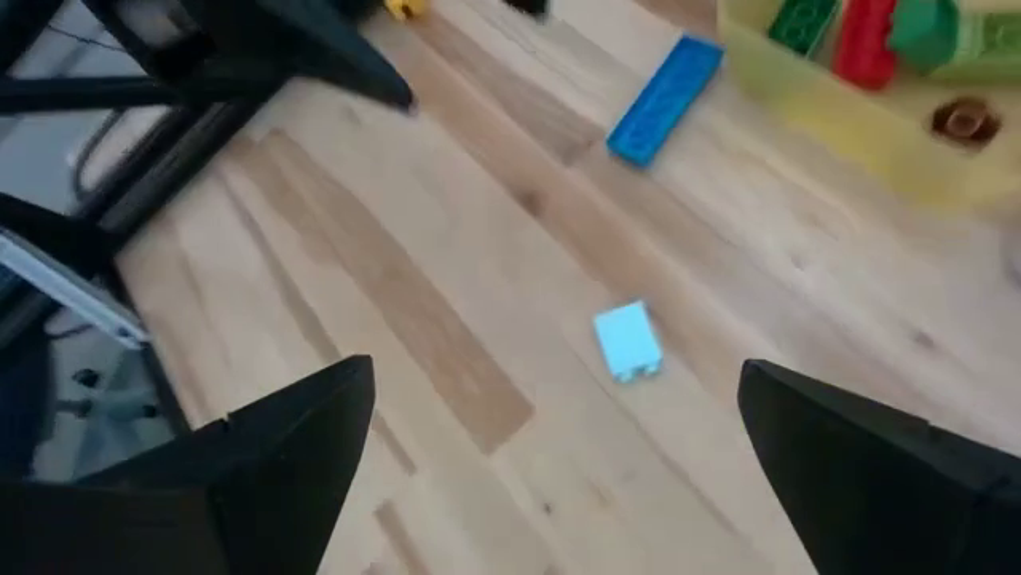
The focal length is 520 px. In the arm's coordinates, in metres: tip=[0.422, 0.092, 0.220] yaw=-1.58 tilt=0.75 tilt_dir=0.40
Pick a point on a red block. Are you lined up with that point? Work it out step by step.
Red block: pixel (867, 61)
Going straight down, the gripper lands at: (661, 431)
Error right in the image ≈ 0.139 m
Error up in the image ≈ 0.212 m
Image right, in the arm's axes = (cos(yaw), sin(yaw)) = (cos(-1.58), sin(-1.58)) = (-0.009, -1.000)
Image up, in the arm's axes = (-sin(yaw), cos(yaw)) = (1.000, -0.009)
Move = error right × image right + error up × image up = 0.139 × (-0.009, -1.000) + 0.212 × (1.000, -0.009) = (0.211, -0.141) m
Goal = tip + move = (0.422, 0.092) + (0.211, -0.141) = (0.633, -0.049) m
Distance to move = √(0.211² + (-0.141)²) = 0.254 m
Lined up (within 0.02 m)? 0.254 ≥ 0.02, so no
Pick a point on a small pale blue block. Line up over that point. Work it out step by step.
Small pale blue block: pixel (629, 344)
Going straight down, the gripper lands at: (661, 431)
Error right in the image ≈ -0.013 m
Error up in the image ≈ 0.051 m
Image right, in the arm's axes = (cos(yaw), sin(yaw)) = (cos(-1.58), sin(-1.58)) = (-0.009, -1.000)
Image up, in the arm's axes = (-sin(yaw), cos(yaw)) = (1.000, -0.009)
Move = error right × image right + error up × image up = -0.013 × (-0.009, -1.000) + 0.051 × (1.000, -0.009) = (0.051, 0.013) m
Goal = tip + move = (0.422, 0.092) + (0.051, 0.013) = (0.473, 0.105) m
Distance to move = √(0.051² + 0.013²) = 0.053 m
Lined up already (within 0.02 m)? 0.053 ≥ 0.02, so no
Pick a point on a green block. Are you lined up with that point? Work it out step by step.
Green block: pixel (922, 31)
Going straight down, the gripper lands at: (661, 431)
Error right in the image ≈ 0.161 m
Error up in the image ≈ 0.210 m
Image right, in the arm's axes = (cos(yaw), sin(yaw)) = (cos(-1.58), sin(-1.58)) = (-0.009, -1.000)
Image up, in the arm's axes = (-sin(yaw), cos(yaw)) = (1.000, -0.009)
Move = error right × image right + error up × image up = 0.161 × (-0.009, -1.000) + 0.210 × (1.000, -0.009) = (0.209, -0.163) m
Goal = tip + move = (0.422, 0.092) + (0.209, -0.163) = (0.631, -0.071) m
Distance to move = √(0.209² + (-0.163)²) = 0.265 m
Lined up (within 0.02 m)? 0.265 ≥ 0.02, so no
